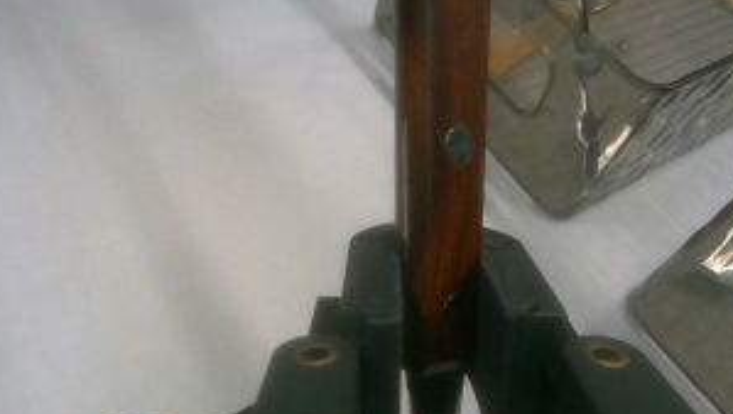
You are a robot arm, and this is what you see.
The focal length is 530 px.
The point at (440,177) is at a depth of 3 in.
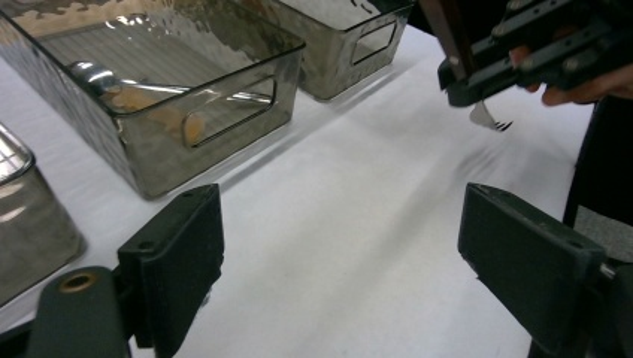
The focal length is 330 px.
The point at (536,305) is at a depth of 3 in.
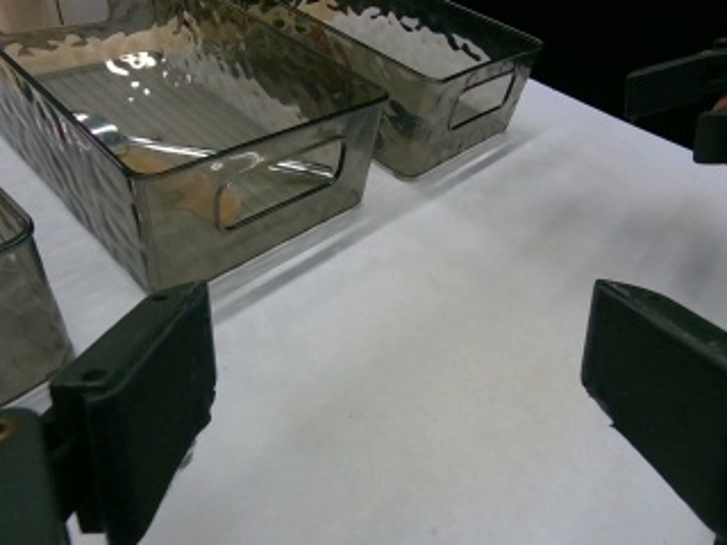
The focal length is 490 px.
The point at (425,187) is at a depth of 14 in.
